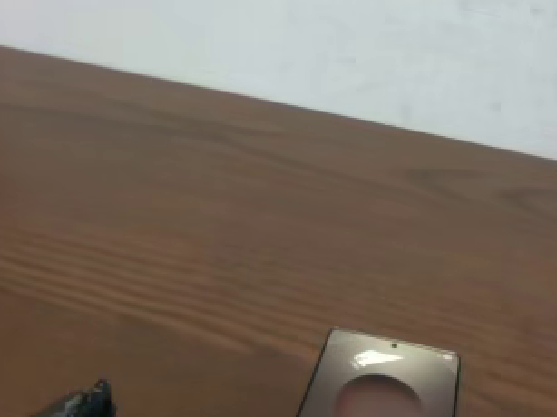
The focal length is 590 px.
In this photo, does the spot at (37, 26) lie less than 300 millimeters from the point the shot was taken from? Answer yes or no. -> no
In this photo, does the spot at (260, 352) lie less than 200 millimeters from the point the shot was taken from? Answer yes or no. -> no
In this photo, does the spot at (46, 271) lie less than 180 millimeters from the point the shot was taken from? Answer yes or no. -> no
